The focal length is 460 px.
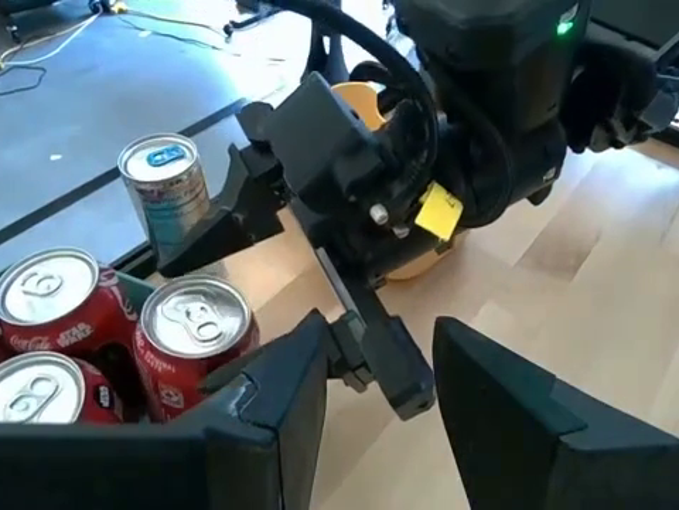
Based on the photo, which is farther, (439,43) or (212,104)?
(212,104)

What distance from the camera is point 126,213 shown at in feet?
5.399

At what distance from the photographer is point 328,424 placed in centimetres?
32.6

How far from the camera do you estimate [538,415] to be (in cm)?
6.2

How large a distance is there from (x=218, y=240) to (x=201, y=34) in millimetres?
2777

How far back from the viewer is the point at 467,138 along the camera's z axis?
0.206 metres

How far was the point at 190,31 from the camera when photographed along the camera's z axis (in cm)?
264.1

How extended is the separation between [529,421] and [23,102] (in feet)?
8.689

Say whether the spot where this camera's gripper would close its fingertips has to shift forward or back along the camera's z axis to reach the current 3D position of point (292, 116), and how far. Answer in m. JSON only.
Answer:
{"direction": "forward", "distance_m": 0.079}

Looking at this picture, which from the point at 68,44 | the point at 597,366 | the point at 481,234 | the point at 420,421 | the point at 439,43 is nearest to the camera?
the point at 439,43

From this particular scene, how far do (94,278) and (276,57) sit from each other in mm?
2481

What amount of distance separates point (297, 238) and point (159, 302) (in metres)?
0.220

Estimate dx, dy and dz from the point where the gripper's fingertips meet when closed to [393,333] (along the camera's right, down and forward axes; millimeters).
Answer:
(16, 12, 77)

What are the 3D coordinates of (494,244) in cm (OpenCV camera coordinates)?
(15.0, -1.0, 45.1)

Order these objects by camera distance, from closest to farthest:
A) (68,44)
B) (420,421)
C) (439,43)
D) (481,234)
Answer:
(439,43) < (420,421) < (481,234) < (68,44)

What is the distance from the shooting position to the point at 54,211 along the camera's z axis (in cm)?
163.6

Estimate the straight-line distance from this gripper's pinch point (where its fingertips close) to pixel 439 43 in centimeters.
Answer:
12.1

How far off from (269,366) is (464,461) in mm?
40

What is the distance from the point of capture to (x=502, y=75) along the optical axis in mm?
174

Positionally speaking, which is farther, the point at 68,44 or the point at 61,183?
the point at 68,44

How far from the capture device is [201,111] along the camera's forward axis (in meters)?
2.106

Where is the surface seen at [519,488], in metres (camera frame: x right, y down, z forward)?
(0.025, 0.033, 0.065)

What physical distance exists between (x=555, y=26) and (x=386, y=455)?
269mm

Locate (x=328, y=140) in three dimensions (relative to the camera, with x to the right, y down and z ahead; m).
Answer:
(-0.004, -0.044, 0.176)

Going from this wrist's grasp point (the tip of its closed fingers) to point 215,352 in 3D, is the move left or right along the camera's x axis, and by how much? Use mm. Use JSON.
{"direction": "left", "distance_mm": 67}

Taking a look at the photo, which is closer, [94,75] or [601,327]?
[601,327]

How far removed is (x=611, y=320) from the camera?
397mm
